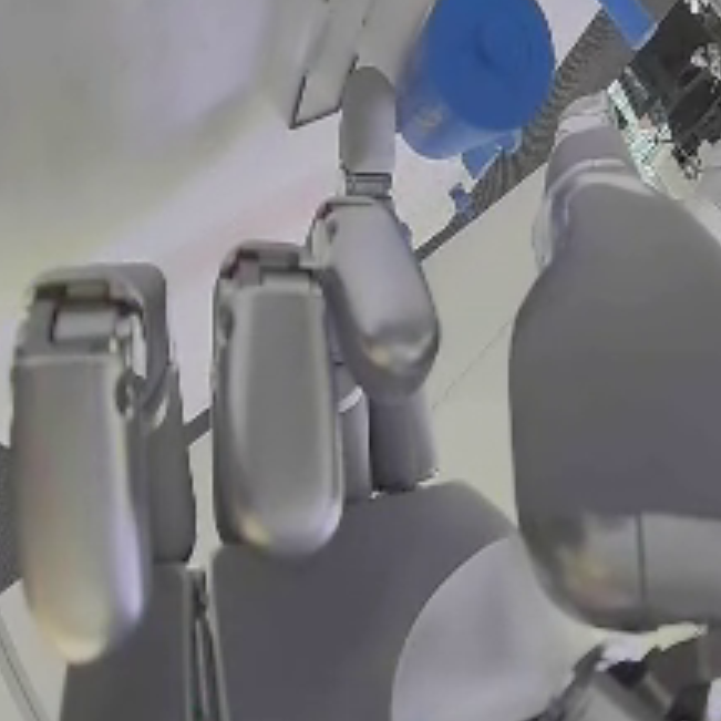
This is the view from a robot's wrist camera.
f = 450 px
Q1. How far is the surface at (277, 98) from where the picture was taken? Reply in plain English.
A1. Looks like 11.6 cm.

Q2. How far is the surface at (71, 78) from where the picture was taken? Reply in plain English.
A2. Looks like 7.4 cm.

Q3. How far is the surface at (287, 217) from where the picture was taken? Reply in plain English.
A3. Looks like 19.0 cm.

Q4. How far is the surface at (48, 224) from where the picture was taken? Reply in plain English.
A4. Looks like 10.0 cm.

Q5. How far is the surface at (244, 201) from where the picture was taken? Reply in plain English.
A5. Looks like 15.7 cm.

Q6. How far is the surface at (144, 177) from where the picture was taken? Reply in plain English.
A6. Looks like 11.3 cm.

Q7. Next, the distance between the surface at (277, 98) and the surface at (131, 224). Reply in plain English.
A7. I'd say 5.3 cm.

